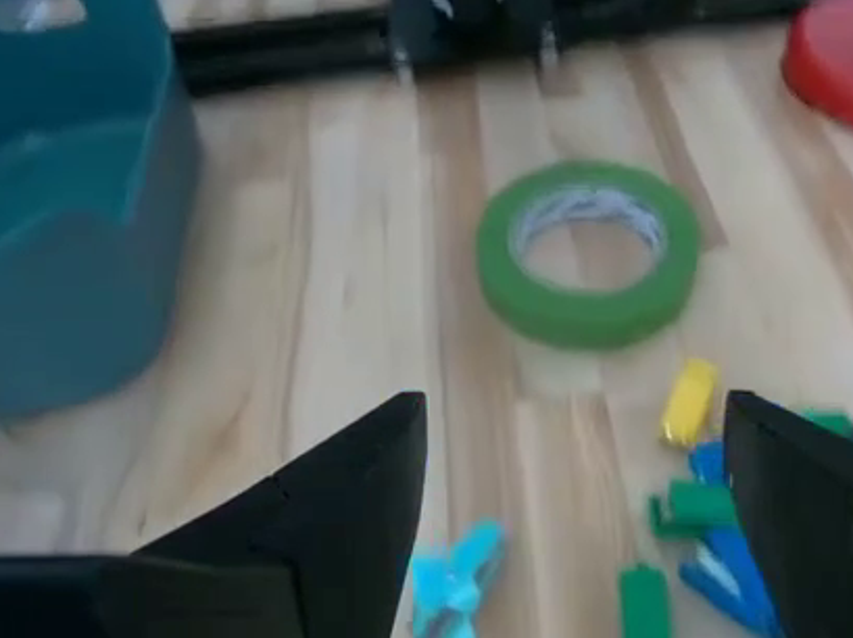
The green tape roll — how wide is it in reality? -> 11.5 cm
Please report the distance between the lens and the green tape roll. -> 38.9 cm
